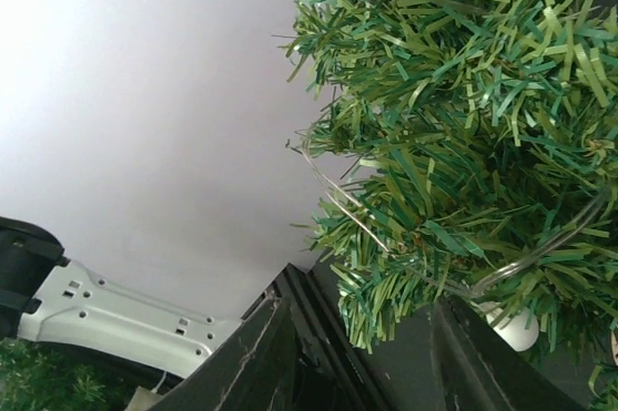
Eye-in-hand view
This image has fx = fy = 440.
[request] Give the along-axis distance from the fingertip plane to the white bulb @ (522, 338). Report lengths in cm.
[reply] 3.0 cm
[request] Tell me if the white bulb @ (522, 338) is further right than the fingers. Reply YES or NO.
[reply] YES
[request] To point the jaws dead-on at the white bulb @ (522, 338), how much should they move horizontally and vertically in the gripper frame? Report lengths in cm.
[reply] 5.2 cm to the right / 3.8 cm down
